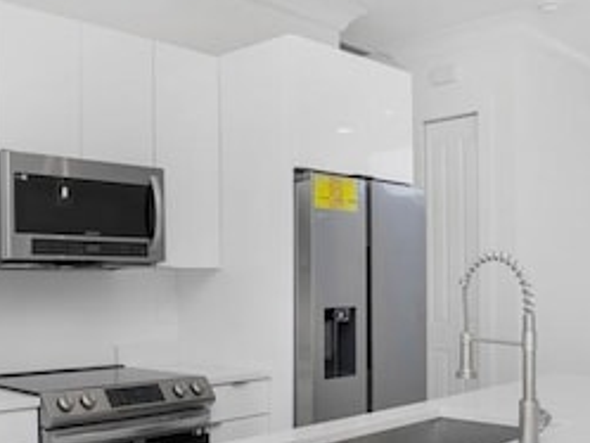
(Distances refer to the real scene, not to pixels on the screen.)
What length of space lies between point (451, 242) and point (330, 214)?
2.02m

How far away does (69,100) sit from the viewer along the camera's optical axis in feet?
10.3

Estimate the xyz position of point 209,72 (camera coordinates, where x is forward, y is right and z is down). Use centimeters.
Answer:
(376, -40, -68)

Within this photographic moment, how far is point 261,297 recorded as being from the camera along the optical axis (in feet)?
11.7

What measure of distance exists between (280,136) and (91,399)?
4.75ft

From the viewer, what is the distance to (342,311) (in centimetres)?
367

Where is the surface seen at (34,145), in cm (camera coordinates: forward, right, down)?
(301, -99, -29)

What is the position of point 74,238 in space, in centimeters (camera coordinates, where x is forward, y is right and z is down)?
(299, -83, 6)

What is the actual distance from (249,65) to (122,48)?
2.05 ft

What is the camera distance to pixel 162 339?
385 centimetres

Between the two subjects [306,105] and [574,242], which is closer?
[306,105]

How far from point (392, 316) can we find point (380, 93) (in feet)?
3.59

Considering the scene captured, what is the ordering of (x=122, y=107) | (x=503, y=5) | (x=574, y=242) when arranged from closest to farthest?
1. (x=122, y=107)
2. (x=503, y=5)
3. (x=574, y=242)

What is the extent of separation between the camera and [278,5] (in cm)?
431

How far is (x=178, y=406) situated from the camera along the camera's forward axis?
2.98m

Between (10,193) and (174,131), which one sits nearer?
(10,193)

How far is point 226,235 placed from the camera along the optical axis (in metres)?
3.72

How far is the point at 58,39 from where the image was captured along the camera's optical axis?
122 inches

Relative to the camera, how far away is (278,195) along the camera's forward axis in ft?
11.7

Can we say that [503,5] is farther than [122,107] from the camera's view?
Yes

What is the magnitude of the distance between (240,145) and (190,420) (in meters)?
1.30

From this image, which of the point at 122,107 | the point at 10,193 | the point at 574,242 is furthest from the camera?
the point at 574,242

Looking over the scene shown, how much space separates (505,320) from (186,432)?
2748 millimetres
